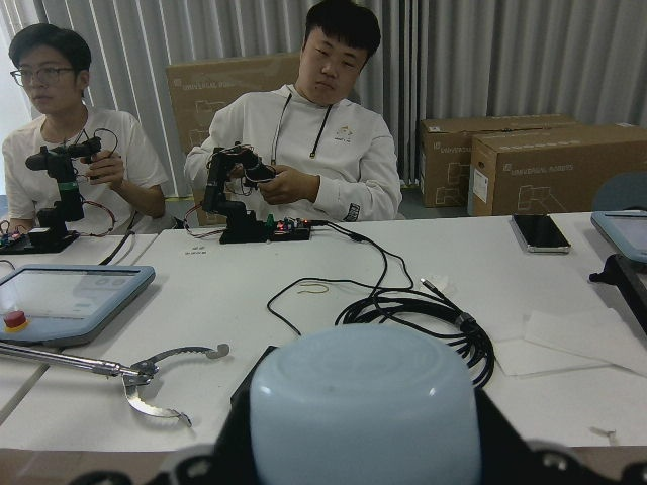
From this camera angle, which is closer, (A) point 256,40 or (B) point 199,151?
(B) point 199,151

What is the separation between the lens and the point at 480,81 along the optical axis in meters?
3.04

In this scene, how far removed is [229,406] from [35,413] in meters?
0.25

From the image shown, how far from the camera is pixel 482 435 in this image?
0.13 meters

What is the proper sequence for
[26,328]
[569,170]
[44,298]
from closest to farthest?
[26,328], [44,298], [569,170]

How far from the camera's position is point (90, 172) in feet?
3.73

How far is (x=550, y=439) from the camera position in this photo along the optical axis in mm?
522

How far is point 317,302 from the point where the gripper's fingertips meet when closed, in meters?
0.64

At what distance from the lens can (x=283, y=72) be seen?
2645mm

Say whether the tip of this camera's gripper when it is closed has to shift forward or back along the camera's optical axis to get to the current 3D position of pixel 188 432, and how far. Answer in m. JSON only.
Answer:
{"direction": "forward", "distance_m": 0.403}

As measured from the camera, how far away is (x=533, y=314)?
72.3cm

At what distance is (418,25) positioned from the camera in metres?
2.89

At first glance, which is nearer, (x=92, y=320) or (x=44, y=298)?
(x=92, y=320)

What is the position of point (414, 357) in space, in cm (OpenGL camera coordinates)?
(2.4, -3.1, -12.6)

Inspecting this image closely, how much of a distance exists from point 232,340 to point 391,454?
25.52 inches

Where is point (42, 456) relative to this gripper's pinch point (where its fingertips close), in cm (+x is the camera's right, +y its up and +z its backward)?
(-28.3, -14.8, -28.8)

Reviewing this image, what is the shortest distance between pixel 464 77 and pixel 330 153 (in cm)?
209.3

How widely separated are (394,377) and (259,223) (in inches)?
37.43

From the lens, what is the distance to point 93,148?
1.12 meters

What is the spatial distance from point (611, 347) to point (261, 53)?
2.84 m

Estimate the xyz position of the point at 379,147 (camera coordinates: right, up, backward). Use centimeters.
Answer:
(15.8, 28.1, -138.1)

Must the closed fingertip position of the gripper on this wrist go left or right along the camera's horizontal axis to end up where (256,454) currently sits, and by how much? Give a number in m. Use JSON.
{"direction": "left", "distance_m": 0.029}

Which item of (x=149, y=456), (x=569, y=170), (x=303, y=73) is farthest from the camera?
(x=569, y=170)

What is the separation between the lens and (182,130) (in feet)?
8.94

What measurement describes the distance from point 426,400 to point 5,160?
5.132 feet

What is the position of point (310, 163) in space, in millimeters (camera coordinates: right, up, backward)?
(-41, 221, -1310)

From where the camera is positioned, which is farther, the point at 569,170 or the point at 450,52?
the point at 450,52
